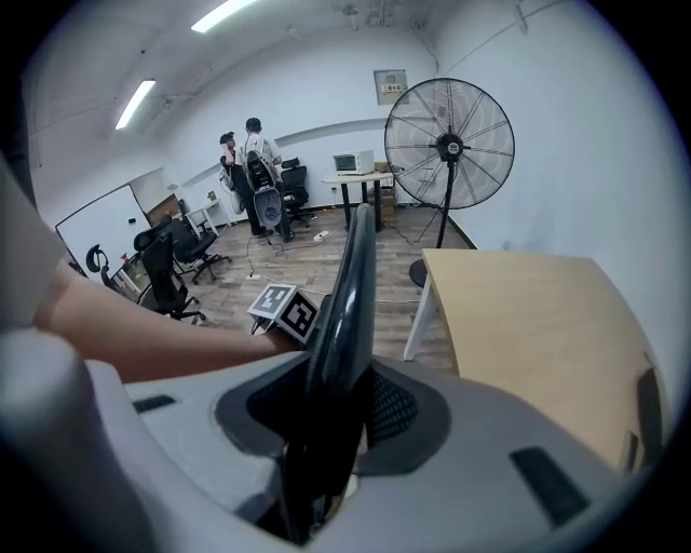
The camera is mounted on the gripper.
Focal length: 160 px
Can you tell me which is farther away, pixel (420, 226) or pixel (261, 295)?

pixel (420, 226)

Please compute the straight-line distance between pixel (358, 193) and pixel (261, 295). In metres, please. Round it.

~3.1 m

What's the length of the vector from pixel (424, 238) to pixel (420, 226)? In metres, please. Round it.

~0.4 m

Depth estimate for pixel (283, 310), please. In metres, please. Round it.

~0.2 m

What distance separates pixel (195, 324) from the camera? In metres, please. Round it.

~1.4 m

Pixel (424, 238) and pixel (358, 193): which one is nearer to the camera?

pixel (424, 238)

